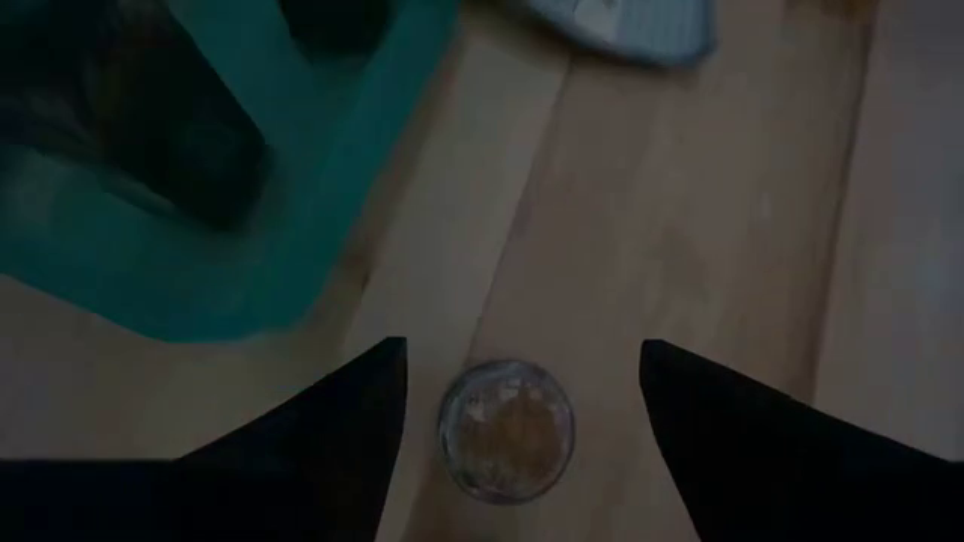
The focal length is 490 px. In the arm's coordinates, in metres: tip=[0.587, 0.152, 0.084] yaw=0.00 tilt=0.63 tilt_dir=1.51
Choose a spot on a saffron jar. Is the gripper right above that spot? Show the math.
Saffron jar: pixel (506, 429)
Where the gripper would land: (521, 368)
Error right in the picture ≈ -0.005 m
Error up in the picture ≈ -0.016 m
Picture right, in the arm's axes = (cos(yaw), sin(yaw)) = (cos(0.00), sin(0.00)) = (1.000, 0.000)
Picture up, in the arm's axes = (-sin(yaw), cos(yaw)) = (0.000, 1.000)
Move = error right × picture right + error up × picture up = -0.005 × (1.000, 0.000) + (-0.016) × (0.000, 1.000) = (-0.005, -0.016) m
New position = tip + move = (0.587, 0.152) + (-0.005, -0.016) = (0.582, 0.136) m
Distance to move = √((-0.005)² + (-0.016)²) = 0.017 m
Lined up (within 0.02 m)? 0.017 < 0.02, so yes
